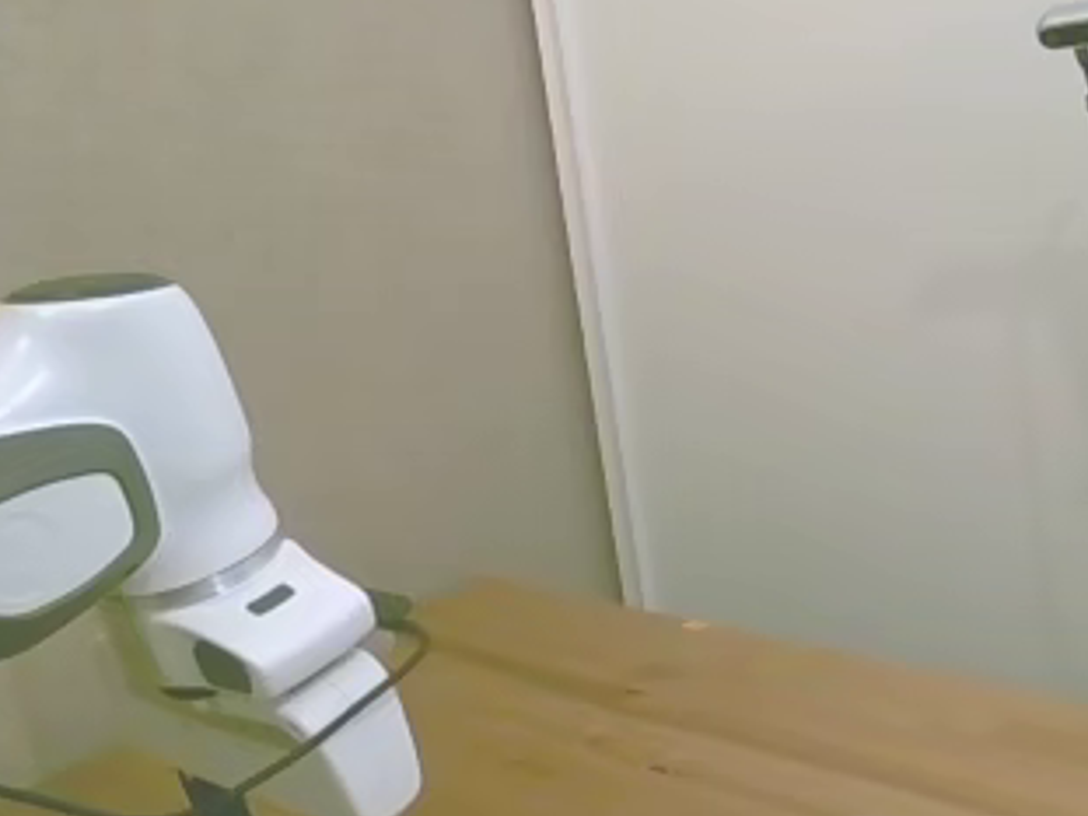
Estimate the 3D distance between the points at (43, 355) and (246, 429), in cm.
9.5
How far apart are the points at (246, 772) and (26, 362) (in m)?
0.223
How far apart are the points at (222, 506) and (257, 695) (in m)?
0.083
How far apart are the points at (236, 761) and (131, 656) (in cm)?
7.7
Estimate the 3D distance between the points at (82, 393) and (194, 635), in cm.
11.4
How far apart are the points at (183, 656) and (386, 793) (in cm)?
10.6
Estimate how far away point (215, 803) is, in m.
0.701
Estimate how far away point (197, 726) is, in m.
0.661
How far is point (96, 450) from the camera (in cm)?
53.9
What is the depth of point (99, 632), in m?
0.685
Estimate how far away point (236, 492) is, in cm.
60.7
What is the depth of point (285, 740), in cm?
61.7
